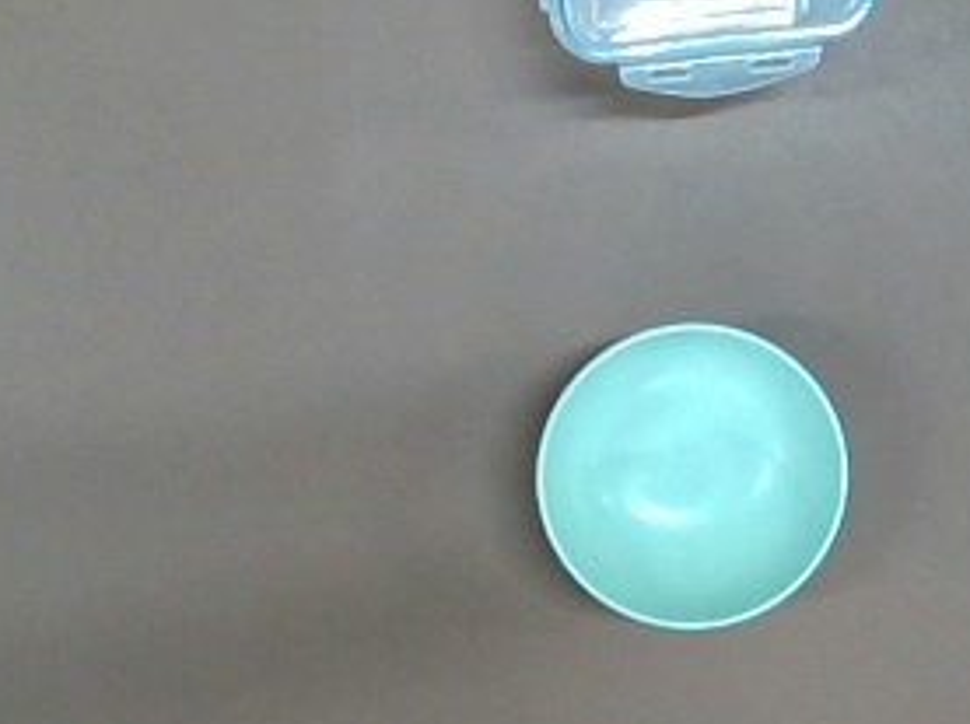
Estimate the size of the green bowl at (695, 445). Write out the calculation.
Real span ≈ 13.7 cm
Opposite edges: (537, 477), (845, 477)
Apparent span = 845 − 537 = 308 px
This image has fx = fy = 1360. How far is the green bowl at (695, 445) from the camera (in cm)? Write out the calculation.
Depth = focal length × real span ÷ apparent span = 1360 × 13.7 ÷ 308 = 60.5 cm
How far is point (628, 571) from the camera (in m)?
0.610
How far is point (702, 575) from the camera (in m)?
0.613
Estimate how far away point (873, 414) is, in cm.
62.7
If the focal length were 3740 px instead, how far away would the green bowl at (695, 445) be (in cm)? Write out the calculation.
Depth = focal length × real span ÷ apparent span = 3740 × 13.7 ÷ 308 = 166.4 cm
